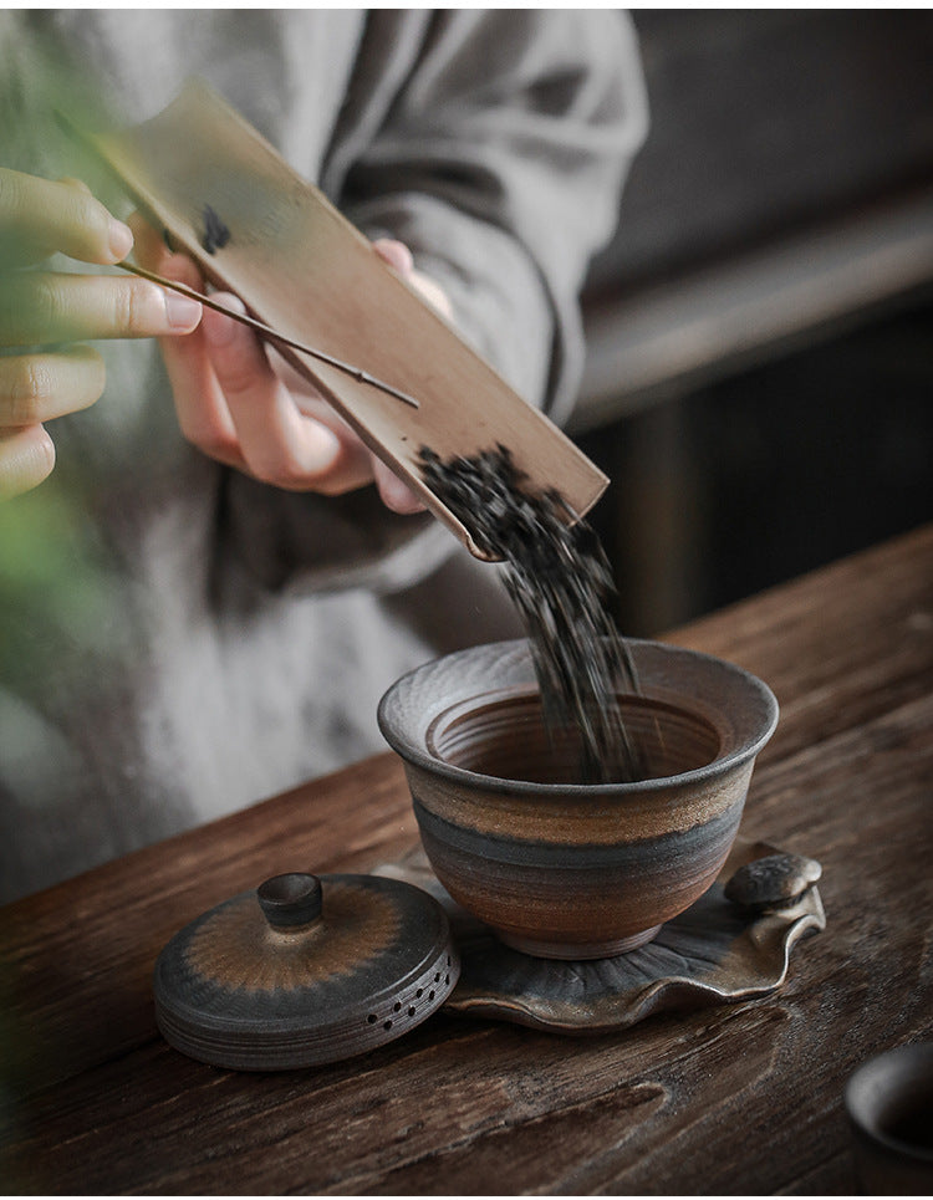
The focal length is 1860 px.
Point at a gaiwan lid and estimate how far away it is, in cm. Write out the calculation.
Location: (304, 971)
Endpoints: (157, 1006), (450, 939)
Apparent size = √((450 − 157)² + (1006 − 939)²) = 301 px
Real size ≈ 7.4 cm
Distance from the camera = focal length × real size ÷ apparent size = 1860 × 7.4 ÷ 301 = 45.7 cm
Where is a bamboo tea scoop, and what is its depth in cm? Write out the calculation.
Location: (331, 301)
Endpoints: (66, 122), (581, 514)
Apparent size = √((581 − 66)² + (514 − 122)²) = 647 px
Real size ≈ 18.5 cm
Distance from the camera = focal length × real size ÷ apparent size = 1860 × 18.5 ÷ 647 = 53.2 cm
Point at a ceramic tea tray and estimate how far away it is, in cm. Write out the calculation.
Location: (636, 976)
Endpoints: (460, 973), (822, 928)
Apparent size = √((822 − 460)² + (973 − 928)²) = 365 px
Real size ≈ 9.2 cm
Distance from the camera = focal length × real size ÷ apparent size = 1860 × 9.2 ÷ 365 = 46.9 cm
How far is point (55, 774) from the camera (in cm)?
65.4
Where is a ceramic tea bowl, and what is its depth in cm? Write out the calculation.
Location: (565, 823)
Endpoints: (412, 793), (744, 797)
Apparent size = √((744 − 412)² + (797 − 793)²) = 332 px
Real size ≈ 8.2 cm
Distance from the camera = focal length × real size ÷ apparent size = 1860 × 8.2 ÷ 332 = 45.9 cm
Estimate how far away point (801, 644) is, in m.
0.679
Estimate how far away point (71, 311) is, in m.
0.473
